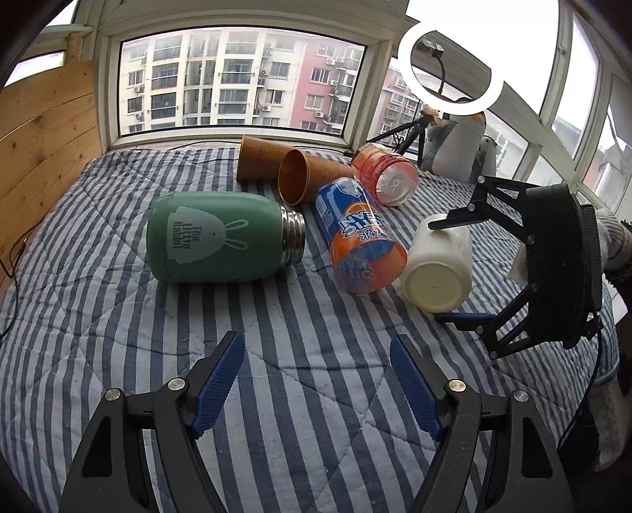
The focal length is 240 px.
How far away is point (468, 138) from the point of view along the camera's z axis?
1.780 ft

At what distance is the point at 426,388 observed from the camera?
7.2 cm

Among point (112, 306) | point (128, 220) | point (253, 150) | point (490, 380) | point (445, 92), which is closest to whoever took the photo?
point (112, 306)

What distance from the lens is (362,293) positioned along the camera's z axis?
22.6 centimetres

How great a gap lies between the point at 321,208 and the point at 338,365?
16.2cm

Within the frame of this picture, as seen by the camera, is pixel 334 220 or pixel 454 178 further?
pixel 454 178

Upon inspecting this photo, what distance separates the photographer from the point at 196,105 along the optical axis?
1.518ft

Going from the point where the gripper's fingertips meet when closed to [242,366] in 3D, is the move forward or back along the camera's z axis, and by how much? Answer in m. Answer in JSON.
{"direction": "forward", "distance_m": 0.022}

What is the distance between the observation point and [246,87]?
0.469 m

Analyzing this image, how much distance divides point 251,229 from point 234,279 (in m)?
0.044

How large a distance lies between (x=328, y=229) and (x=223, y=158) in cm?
27.9

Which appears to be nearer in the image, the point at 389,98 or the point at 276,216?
the point at 276,216

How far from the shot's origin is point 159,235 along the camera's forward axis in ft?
0.473

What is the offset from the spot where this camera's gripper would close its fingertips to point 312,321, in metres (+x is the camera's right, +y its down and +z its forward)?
(-0.004, 0.007, 0.064)

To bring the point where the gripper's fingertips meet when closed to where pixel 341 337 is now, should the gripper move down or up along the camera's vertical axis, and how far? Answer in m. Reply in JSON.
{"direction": "down", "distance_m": 0.020}

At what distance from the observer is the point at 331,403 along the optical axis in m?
0.148

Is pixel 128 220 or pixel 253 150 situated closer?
pixel 128 220

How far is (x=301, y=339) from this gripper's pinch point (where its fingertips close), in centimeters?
5.5

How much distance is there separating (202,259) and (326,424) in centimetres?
14.2

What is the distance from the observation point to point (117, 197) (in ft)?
0.836

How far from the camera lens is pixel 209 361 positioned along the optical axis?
8.5 cm

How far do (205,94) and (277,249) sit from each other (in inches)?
22.24

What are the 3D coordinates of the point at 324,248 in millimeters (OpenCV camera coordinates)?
(8, -23, 263)

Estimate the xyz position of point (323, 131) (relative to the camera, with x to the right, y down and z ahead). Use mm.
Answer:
(19, -394, 614)

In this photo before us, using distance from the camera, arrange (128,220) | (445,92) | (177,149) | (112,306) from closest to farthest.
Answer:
(112,306) < (128,220) < (177,149) < (445,92)

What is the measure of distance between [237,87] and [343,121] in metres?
0.310

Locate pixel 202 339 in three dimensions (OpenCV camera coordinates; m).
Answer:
(-0.085, 0.052, 0.161)
